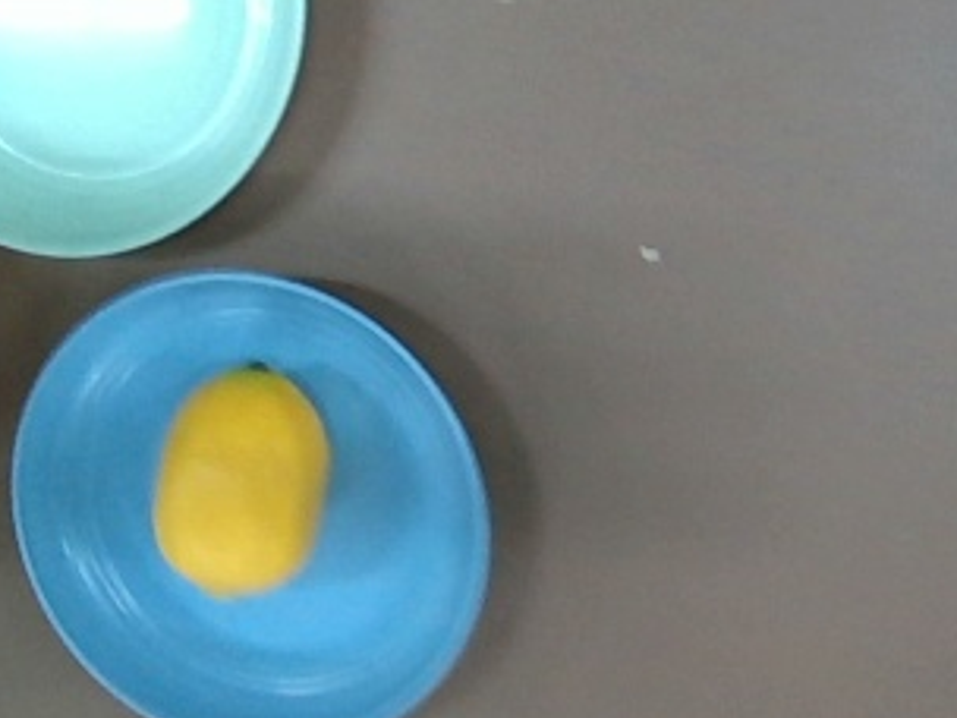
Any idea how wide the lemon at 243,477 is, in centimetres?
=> 5.9 cm.
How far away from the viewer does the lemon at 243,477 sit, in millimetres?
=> 437 mm.
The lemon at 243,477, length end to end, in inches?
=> 3.3 in.
